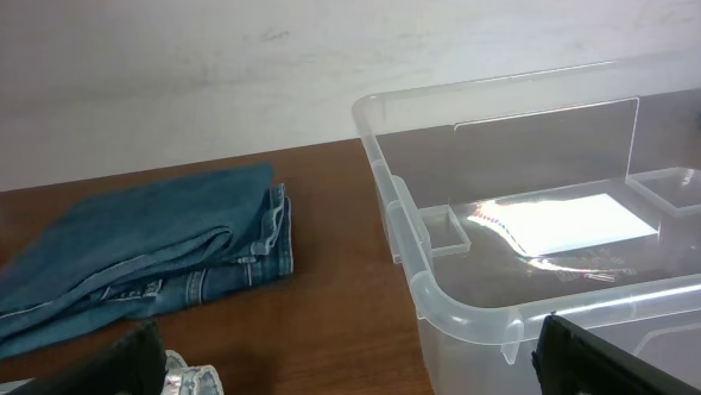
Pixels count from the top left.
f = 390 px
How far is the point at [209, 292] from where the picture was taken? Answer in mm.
around 340 mm
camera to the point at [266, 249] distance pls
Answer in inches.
around 13.5 in
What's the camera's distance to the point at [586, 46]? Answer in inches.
around 23.4 in
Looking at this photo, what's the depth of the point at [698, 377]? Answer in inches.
around 7.9 in
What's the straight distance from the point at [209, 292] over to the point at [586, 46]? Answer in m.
around 0.638 m
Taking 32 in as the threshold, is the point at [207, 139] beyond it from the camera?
no
